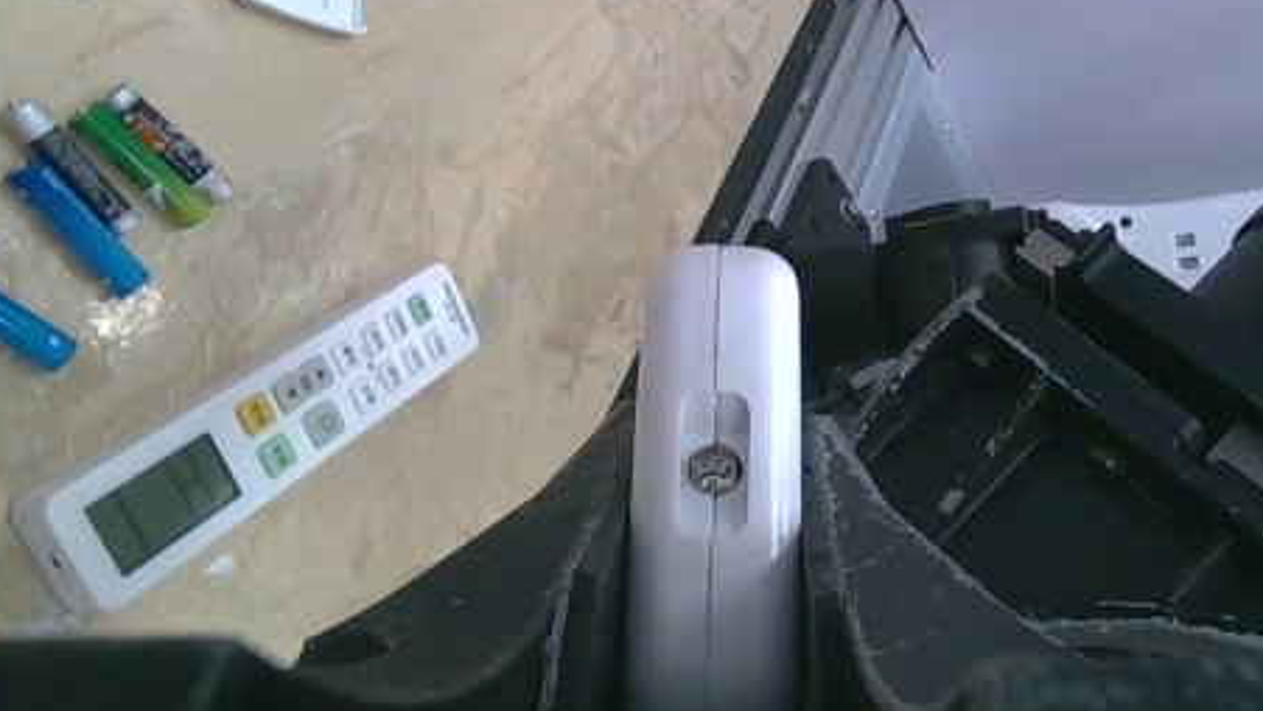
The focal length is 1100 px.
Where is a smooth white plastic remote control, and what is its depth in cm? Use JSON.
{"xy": [107, 527], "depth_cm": 27.6}
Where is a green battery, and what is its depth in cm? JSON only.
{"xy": [102, 127], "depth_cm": 30.0}
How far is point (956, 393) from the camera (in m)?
0.21
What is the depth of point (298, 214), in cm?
35.7
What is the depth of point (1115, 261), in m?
0.20
